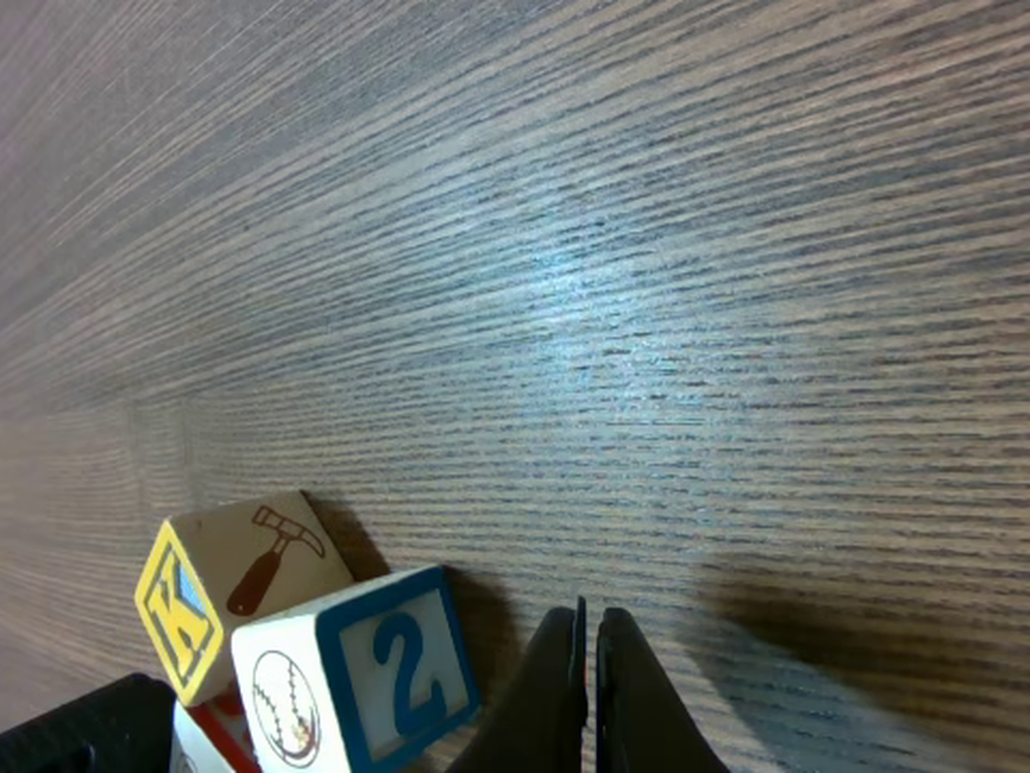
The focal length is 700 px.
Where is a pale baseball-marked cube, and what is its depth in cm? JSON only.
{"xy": [355, 675], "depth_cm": 11.6}
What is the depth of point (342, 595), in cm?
12.4
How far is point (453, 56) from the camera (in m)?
0.124
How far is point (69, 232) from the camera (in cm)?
23.3
